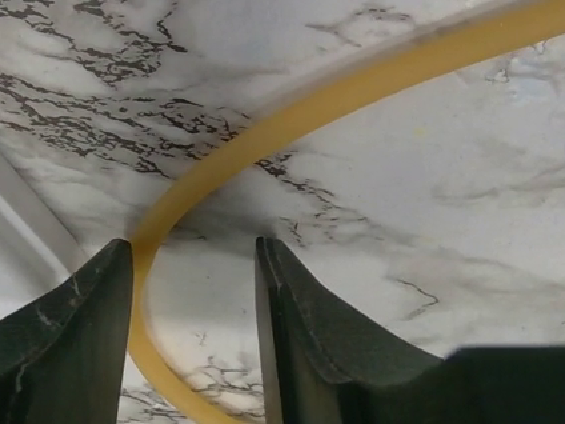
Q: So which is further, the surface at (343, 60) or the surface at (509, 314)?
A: The surface at (509, 314), it's more distant.
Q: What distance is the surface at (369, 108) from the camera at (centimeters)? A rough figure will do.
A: I'd estimate 13 centimeters.
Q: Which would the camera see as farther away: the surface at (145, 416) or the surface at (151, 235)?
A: The surface at (145, 416) is more distant.
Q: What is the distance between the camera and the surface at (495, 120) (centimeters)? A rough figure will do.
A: I'd estimate 13 centimeters.
